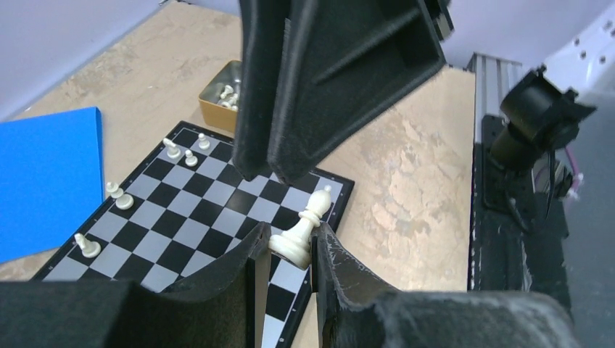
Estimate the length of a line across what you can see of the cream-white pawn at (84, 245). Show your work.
Real size ≈ 2.8 cm
Opposite edges: (75, 241), (98, 253)
Size in the image = sqrt((98 - 75)^2 + (253 - 241)^2) = 26 px
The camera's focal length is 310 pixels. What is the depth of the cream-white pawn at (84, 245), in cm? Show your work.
Distance from the camera = focal length * real size / size in the image = 310 * 2.8 / 26 = 33.4 cm
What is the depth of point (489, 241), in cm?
40.5
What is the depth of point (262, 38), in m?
0.135
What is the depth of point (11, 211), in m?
0.385
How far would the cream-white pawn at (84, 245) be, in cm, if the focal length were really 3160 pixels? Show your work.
Distance from the camera = focal length * real size / size in the image = 3160 * 2.8 / 26 = 340.3 cm
